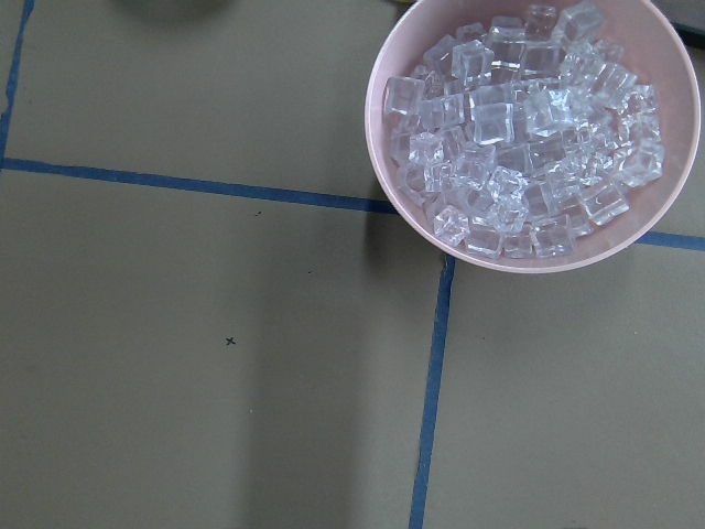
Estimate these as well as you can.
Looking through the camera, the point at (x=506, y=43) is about 35 centimetres away.
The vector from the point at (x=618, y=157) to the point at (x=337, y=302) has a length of 23 centimetres.
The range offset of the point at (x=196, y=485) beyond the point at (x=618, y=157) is 7 centimetres.
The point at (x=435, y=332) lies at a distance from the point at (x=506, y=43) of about 22 centimetres.
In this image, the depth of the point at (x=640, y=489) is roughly 38 centimetres.
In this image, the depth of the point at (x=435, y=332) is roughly 41 centimetres.
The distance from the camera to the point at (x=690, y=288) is 39 centimetres.
